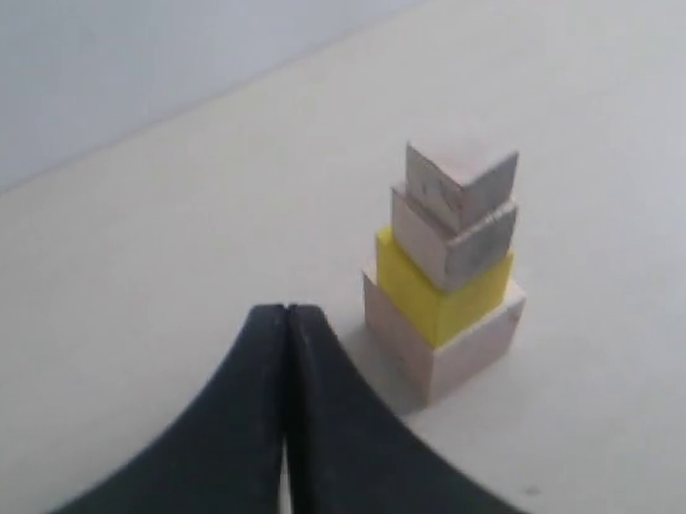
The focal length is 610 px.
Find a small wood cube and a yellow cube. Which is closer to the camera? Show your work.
Small wood cube: at (441, 370), depth ≈ 42.4 cm
Yellow cube: at (438, 314), depth ≈ 36.7 cm
Comparison: 36.7 < 42.4
Closer to the camera: yellow cube
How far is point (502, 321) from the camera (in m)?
0.424
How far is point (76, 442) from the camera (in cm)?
46.7
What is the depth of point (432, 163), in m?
0.306
